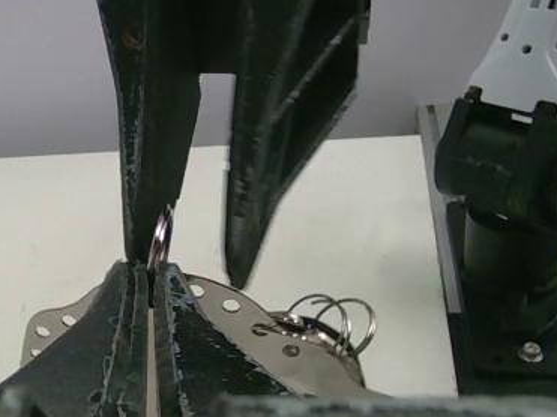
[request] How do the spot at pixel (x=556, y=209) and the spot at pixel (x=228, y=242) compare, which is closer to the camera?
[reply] The nearer one is the spot at pixel (x=228, y=242).
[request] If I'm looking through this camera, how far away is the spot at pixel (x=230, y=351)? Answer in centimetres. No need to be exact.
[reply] About 9 centimetres from the camera.
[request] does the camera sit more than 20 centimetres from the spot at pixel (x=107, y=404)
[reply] No
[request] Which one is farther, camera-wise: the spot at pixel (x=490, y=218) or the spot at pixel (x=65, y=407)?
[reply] That would be the spot at pixel (x=490, y=218).
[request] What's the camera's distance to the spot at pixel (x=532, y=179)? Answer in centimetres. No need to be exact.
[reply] 43 centimetres or so.
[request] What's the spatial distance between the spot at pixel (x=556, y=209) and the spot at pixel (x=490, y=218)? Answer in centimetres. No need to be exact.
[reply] About 5 centimetres apart.
